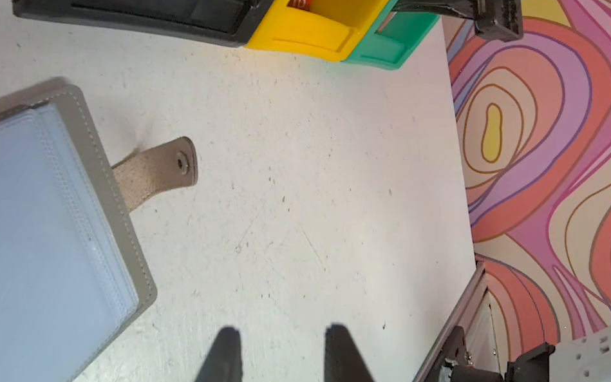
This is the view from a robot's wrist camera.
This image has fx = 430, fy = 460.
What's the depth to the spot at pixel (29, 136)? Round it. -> approximately 0.16 m
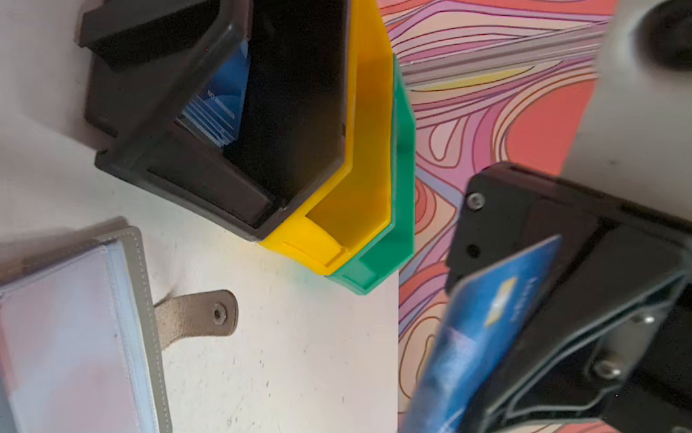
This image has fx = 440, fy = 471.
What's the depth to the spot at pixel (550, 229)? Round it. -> approximately 0.17 m
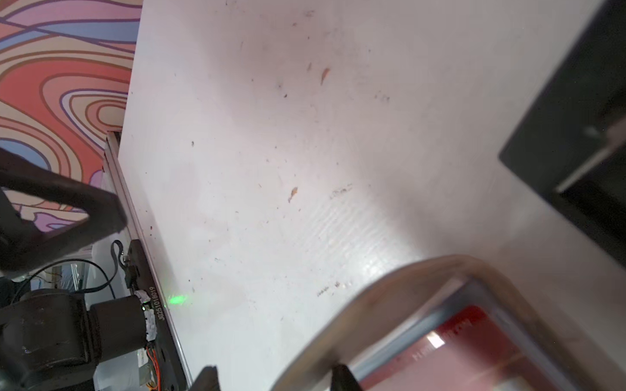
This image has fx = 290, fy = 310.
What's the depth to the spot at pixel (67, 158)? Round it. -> approximately 0.45 m
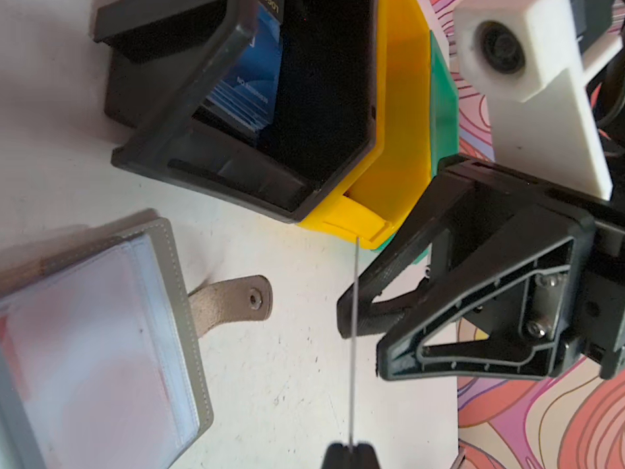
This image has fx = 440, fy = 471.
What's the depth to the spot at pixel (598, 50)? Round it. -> approximately 0.14 m
